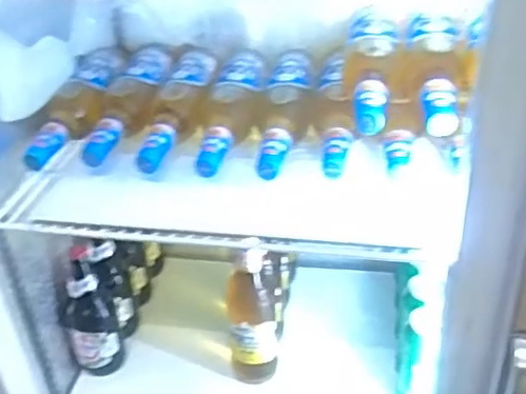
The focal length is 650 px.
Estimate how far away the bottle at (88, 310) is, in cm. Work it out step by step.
Endpoints: (70, 250), (116, 370)
True size ≈ 19.3 cm
Size in pixels = √((116 - 70)² + (370 - 250)²) = 129 px
Depth = focal length · true size / size in pixels = 650 · 19.3 / 129 = 97.2 cm
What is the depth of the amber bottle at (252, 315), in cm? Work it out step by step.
Endpoints: (245, 248), (260, 382)
True size ≈ 19.2 cm
Size in pixels = √((260 - 245)² + (382 - 248)²) = 135 px
Depth = focal length · true size / size in pixels = 650 · 19.2 / 135 = 92.4 cm
